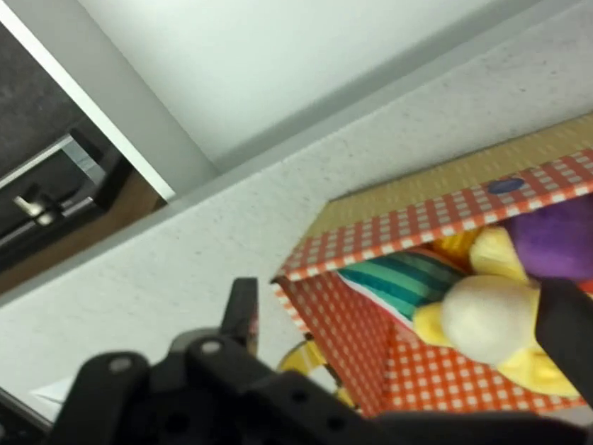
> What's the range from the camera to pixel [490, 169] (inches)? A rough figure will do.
12in
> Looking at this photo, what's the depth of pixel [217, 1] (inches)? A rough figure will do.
18in
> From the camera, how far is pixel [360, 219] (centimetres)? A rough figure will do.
32cm
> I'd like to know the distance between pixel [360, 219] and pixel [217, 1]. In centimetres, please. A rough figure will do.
25cm
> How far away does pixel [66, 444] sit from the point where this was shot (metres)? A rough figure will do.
0.09m
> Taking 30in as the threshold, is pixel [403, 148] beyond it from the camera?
no
